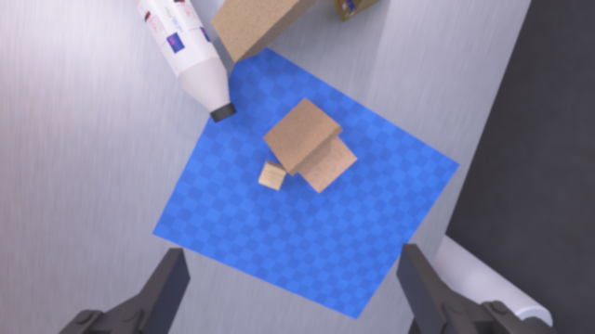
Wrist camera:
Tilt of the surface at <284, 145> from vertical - 32 deg
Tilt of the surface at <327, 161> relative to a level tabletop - 0 deg
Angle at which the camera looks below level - 76 deg
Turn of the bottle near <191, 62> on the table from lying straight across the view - 64 deg
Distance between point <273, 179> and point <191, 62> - 16.2cm
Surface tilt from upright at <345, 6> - 0 deg
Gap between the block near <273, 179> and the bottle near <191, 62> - 7.2cm
